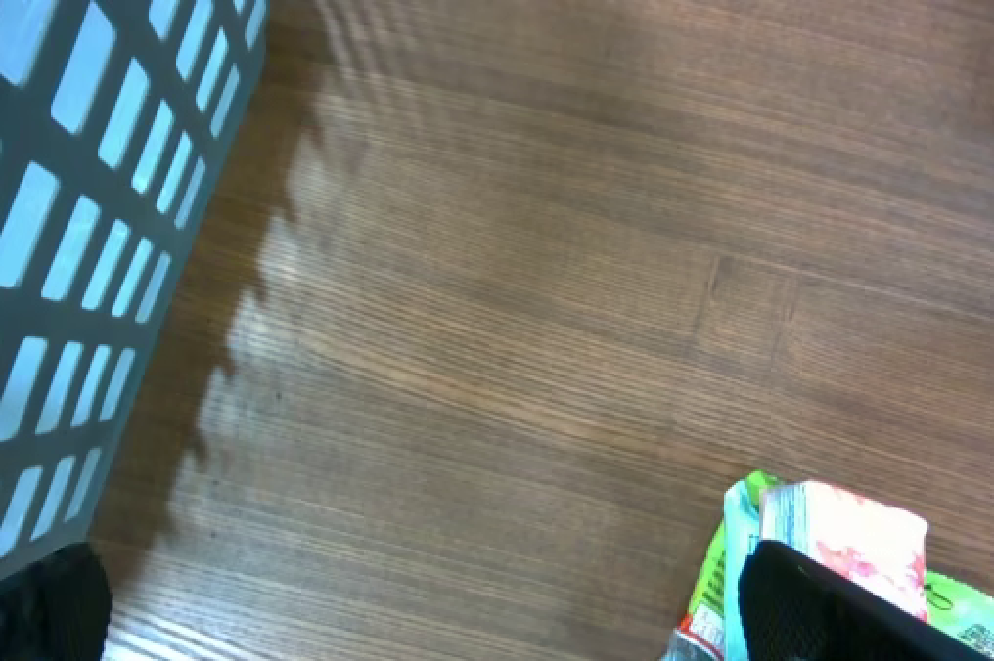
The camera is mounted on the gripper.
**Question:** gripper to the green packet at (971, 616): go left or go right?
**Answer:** right

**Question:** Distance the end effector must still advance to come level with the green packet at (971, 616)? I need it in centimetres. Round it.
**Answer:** 11 cm

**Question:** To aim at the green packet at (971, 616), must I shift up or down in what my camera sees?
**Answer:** down

